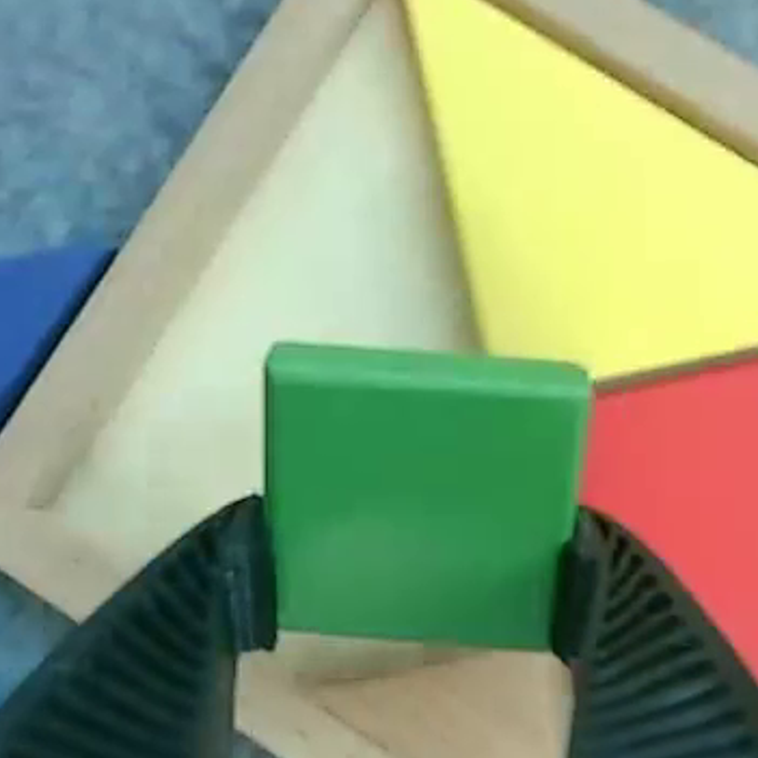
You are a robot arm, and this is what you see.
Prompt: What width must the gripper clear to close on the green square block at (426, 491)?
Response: Somewhere near 3.6 cm.

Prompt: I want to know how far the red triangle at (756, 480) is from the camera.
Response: Close to 13.9 cm.

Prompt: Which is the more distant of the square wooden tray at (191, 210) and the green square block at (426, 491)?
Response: The square wooden tray sits farther back.

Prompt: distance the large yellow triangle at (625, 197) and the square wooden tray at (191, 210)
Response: Approximately 6.5 cm.

